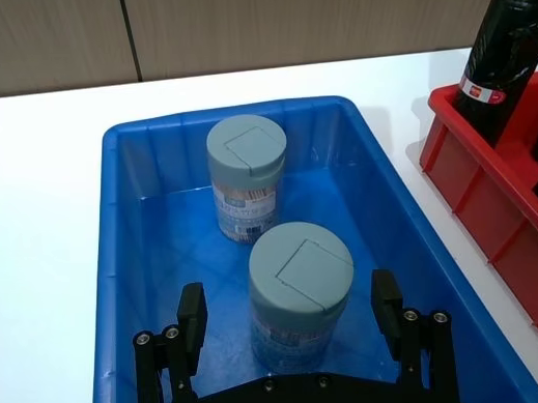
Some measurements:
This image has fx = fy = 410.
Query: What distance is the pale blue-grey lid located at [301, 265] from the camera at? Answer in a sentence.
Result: The image puts the pale blue-grey lid located at [301, 265] at a depth of 18.3 cm.
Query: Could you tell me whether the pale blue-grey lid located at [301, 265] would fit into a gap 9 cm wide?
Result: yes
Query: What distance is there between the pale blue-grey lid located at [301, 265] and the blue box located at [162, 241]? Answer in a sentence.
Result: The actual distance between the pale blue-grey lid located at [301, 265] and the blue box located at [162, 241] is close to 13.3 cm.
